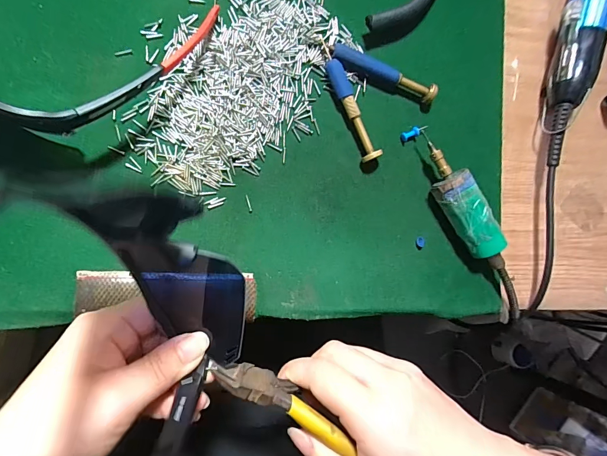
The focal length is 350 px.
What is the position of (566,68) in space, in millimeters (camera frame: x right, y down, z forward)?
(206, -126, 301)

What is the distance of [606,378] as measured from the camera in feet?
4.007

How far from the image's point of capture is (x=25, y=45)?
22.3 centimetres

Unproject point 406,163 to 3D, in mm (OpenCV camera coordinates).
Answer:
(80, -51, 289)

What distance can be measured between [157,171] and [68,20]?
0.120 meters

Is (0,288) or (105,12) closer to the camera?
(0,288)

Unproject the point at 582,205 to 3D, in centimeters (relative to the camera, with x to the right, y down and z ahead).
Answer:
(23.6, -2.0, 32.7)

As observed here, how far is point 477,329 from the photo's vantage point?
1.220 m

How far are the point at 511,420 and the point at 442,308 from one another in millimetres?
1238

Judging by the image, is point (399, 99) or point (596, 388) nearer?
point (399, 99)

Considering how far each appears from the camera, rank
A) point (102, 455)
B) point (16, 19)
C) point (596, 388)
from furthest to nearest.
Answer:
point (596, 388), point (16, 19), point (102, 455)

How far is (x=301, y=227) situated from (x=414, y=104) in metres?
0.136

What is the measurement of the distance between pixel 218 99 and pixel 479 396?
4.224ft

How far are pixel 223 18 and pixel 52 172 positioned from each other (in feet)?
0.536

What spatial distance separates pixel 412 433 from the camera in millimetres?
175

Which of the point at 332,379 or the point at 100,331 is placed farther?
the point at 332,379

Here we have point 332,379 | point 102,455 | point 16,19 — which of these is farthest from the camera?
point 16,19

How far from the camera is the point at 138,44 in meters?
0.240

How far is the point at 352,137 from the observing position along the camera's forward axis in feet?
0.912

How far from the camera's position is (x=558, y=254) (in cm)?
33.0

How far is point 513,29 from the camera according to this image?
0.351 metres

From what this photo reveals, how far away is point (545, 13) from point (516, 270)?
0.226m

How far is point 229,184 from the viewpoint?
253mm
